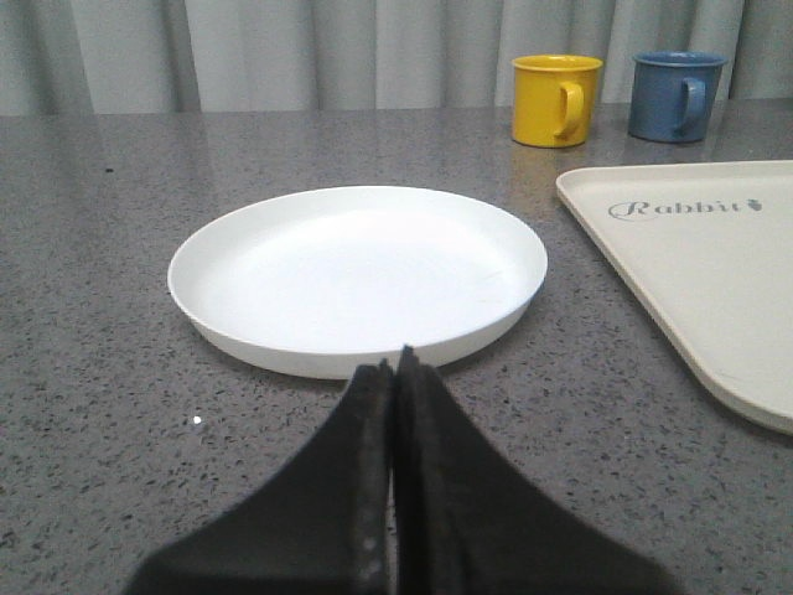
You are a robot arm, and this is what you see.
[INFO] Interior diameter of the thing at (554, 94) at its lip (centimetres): 6.9 centimeters
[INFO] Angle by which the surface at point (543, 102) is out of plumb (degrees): 4°
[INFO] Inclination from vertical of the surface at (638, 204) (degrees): 89°
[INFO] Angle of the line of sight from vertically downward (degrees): 61°
